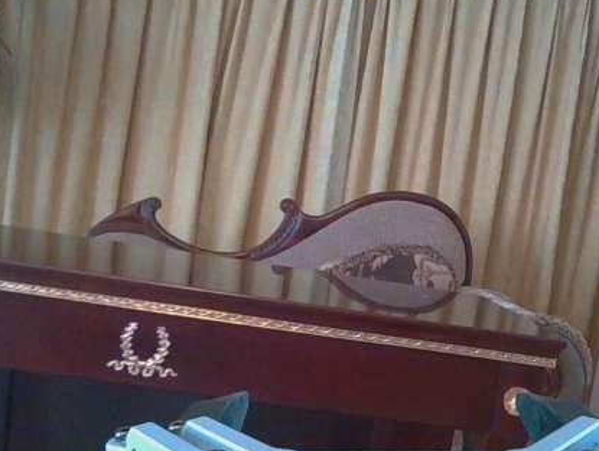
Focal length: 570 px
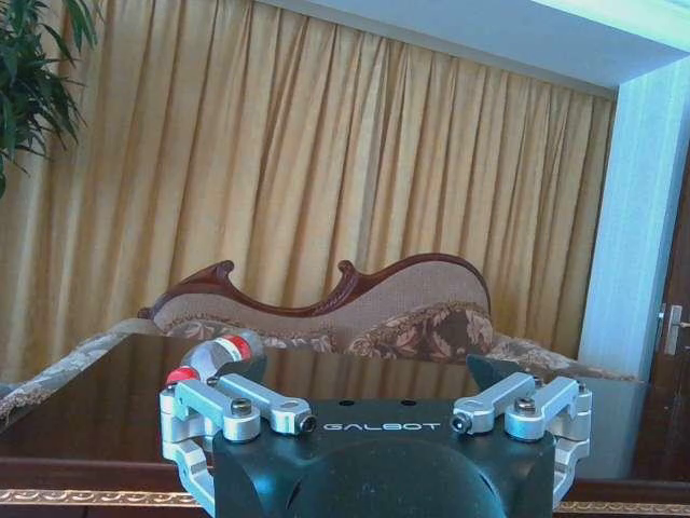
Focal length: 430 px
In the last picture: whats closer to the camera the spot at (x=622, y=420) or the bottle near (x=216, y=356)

That would be the bottle near (x=216, y=356).

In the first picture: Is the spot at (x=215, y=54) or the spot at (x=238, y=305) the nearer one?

Closer: the spot at (x=238, y=305)

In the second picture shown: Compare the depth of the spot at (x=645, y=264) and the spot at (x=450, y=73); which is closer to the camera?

The spot at (x=645, y=264) is closer to the camera.

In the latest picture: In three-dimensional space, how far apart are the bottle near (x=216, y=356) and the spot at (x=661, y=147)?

I'd say 2.56 m.

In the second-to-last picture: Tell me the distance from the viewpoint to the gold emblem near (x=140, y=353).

I'd say 0.80 m.

